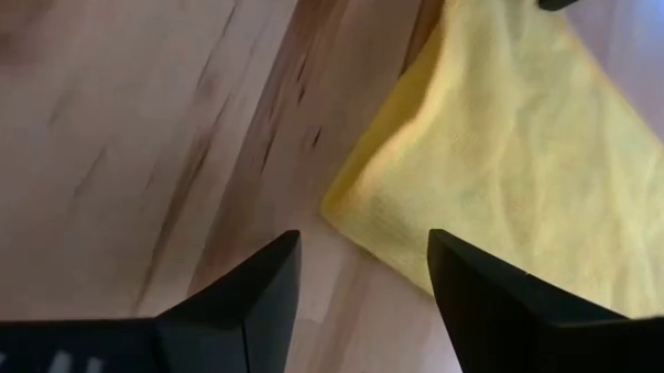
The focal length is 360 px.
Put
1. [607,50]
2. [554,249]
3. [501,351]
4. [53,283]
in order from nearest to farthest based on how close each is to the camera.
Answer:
[501,351] < [53,283] < [554,249] < [607,50]

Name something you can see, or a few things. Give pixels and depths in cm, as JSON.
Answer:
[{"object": "towel", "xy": [504, 172], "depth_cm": 15.5}]

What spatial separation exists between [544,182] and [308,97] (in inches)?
4.67

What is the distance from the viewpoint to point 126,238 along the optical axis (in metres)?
0.096

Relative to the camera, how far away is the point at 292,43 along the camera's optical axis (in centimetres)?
12.0

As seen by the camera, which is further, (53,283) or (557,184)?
(557,184)

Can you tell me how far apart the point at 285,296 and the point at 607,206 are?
0.598 ft

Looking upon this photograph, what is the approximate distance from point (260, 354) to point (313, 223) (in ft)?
0.185

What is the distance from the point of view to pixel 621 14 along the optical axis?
20.9 centimetres

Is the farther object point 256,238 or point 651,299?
point 651,299

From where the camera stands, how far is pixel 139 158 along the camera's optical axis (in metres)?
0.099

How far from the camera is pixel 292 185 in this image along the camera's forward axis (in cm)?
11.7

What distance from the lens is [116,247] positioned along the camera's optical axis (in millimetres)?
95

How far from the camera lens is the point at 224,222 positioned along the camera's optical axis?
0.107m

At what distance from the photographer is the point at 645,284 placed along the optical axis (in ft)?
0.635

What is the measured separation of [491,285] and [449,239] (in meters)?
0.026

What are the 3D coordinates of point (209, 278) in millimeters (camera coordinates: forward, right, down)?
(104, -36, 27)

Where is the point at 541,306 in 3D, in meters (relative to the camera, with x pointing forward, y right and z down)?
(0.062, 0.036, 0.021)
